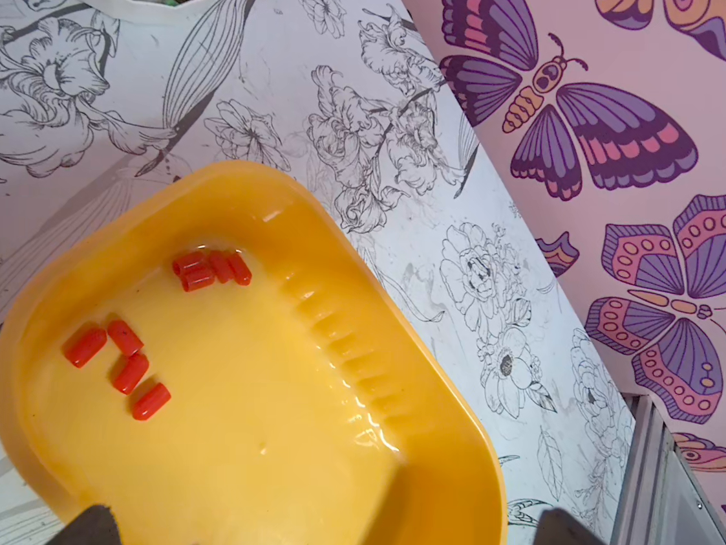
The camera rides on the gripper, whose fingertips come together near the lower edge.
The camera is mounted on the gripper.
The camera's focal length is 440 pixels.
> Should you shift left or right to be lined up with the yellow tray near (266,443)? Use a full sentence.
With respect to the fingers, the yellow tray near (266,443) is located on the left.
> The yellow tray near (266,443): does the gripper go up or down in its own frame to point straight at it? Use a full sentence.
In the tool frame, the vertical direction toward the yellow tray near (266,443) is down.
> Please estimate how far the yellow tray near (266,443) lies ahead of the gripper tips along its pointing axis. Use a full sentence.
The approach-axis offset between the TCP and the yellow tray near (266,443) is 4.6 inches.
